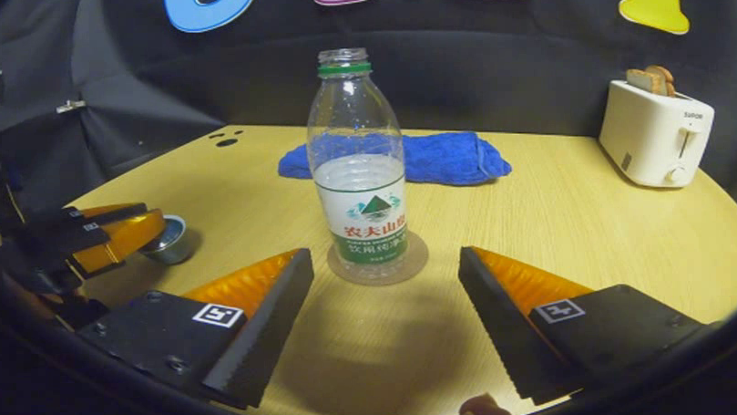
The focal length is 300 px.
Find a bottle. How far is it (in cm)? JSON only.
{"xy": [354, 131], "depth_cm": 18.8}
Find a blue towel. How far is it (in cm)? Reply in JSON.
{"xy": [451, 159], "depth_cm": 46.7}
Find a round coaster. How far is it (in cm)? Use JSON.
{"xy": [399, 273], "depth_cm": 27.2}
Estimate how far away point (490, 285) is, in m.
0.109
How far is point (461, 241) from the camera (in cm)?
31.3
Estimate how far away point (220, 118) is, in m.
0.766
